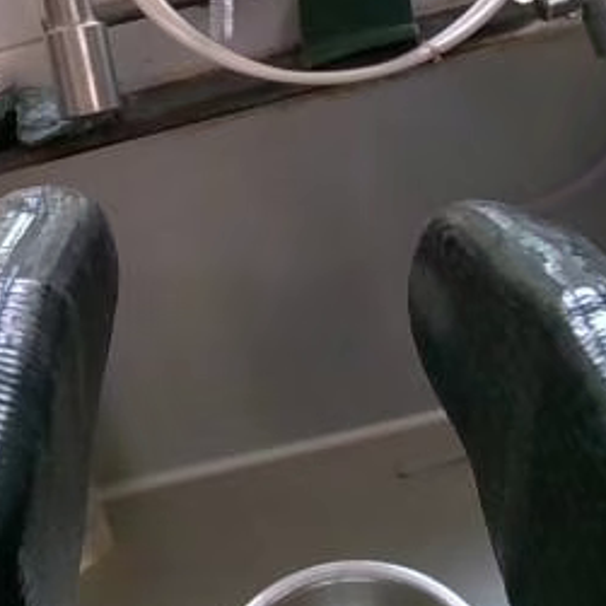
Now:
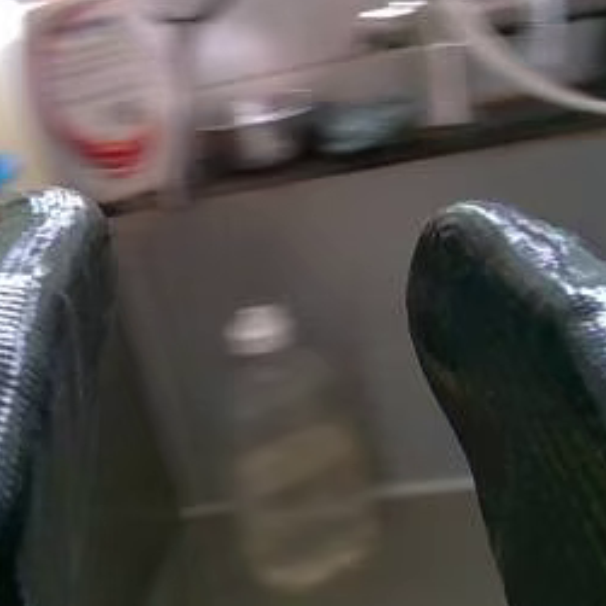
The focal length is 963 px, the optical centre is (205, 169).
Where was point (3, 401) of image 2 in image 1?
on the gripper
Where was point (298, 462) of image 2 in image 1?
hidden
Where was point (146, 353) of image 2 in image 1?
out of view
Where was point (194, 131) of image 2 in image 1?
out of view
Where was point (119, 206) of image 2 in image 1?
out of view
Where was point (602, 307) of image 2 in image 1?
on the gripper
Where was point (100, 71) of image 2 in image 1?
out of view
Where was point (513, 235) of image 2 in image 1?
on the gripper
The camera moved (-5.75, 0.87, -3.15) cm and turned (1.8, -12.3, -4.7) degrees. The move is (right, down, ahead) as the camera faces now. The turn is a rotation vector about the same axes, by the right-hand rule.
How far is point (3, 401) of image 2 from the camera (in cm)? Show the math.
In image 1: it moves with the camera, so can't triangulate
Estimated depth ≈ 6.2 cm
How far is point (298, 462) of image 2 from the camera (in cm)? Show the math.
In image 1: hidden, so can't triangulate
Estimated depth ≈ 52.8 cm
